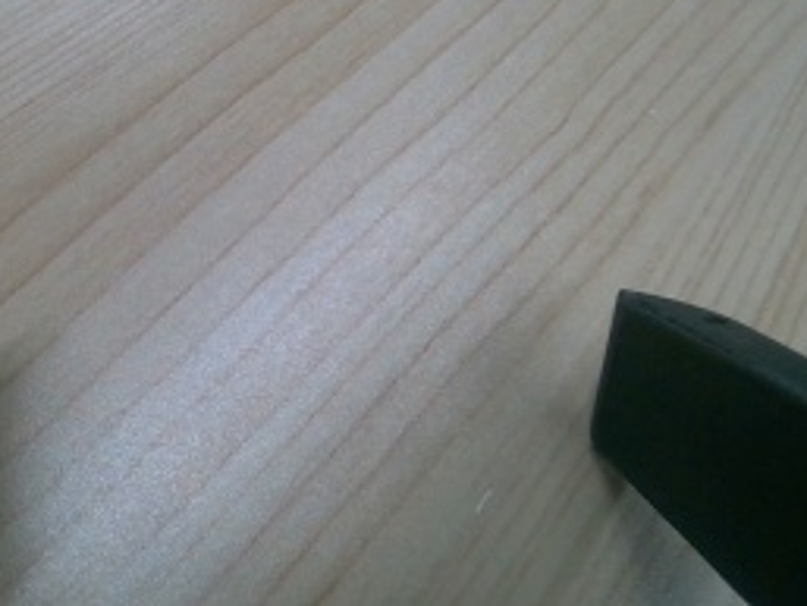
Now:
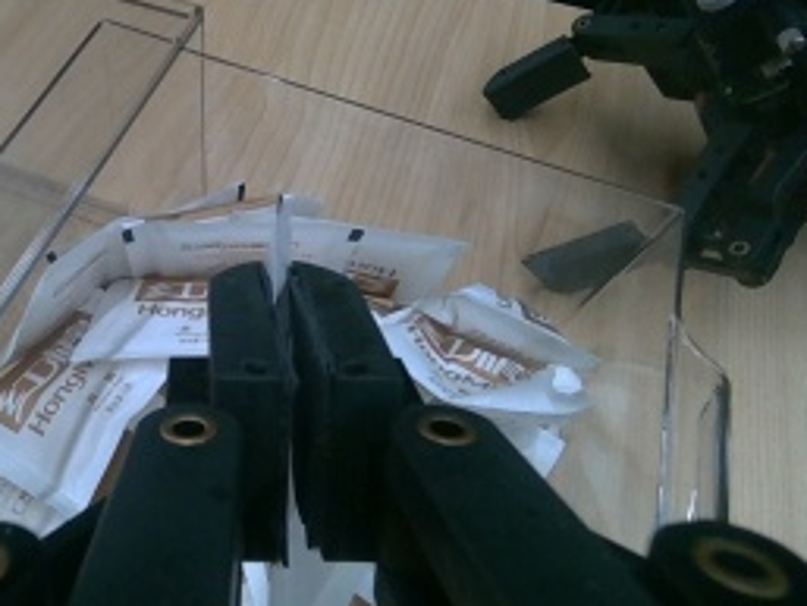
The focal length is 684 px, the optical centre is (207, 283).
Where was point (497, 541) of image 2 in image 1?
on the gripper
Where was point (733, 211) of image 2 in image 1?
moved
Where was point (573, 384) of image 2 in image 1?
out of view
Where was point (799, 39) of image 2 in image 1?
moved
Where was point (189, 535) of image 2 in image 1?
on the gripper
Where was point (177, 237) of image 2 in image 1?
out of view
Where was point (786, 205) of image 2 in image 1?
moved
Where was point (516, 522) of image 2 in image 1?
on the gripper
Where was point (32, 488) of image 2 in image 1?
out of view
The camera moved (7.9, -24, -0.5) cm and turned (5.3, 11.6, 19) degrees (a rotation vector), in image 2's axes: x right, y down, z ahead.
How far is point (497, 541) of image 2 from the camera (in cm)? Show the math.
Same point in image 1: it moves with the camera, so can't triangulate
Depth by eye ~ 5.6 cm
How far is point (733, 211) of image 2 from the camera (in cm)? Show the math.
Same point in image 1: it moved, so can't triangulate
Depth by eye ~ 21.9 cm
